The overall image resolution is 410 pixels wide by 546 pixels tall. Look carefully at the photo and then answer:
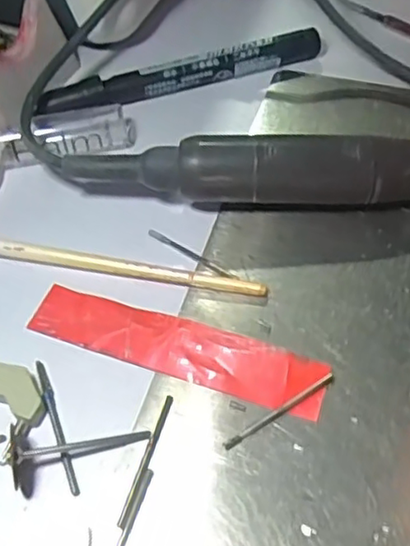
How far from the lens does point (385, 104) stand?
0.30m

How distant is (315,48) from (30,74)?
0.465 feet

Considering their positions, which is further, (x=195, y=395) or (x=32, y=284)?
(x=32, y=284)

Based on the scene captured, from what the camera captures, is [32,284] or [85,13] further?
[85,13]

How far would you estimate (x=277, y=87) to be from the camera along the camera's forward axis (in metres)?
0.31

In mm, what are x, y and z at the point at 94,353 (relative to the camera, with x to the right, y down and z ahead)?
(-40, 29, 233)

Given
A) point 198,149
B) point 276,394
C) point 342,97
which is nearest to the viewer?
point 276,394

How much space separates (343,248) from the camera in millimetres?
252

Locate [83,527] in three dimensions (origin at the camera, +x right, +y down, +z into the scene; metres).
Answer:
(-0.036, 0.077, 0.197)

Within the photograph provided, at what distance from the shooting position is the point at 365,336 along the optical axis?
0.747 feet

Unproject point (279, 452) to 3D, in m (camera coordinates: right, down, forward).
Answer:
(0.024, 0.057, 0.205)

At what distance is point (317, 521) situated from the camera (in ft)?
0.63

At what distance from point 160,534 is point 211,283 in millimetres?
90

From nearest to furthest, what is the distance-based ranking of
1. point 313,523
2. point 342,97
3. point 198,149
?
point 313,523 → point 198,149 → point 342,97

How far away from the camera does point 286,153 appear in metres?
0.25

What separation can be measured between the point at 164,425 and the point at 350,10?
0.850 ft

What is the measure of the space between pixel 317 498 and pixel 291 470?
0.036 ft

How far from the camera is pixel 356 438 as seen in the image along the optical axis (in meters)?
0.21

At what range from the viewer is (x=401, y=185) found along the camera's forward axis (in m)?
0.25

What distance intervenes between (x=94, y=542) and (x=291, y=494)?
6.1 centimetres

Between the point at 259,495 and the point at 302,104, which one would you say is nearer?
the point at 259,495

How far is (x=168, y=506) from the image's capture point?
7.82 inches

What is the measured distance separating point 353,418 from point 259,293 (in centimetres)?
5.7
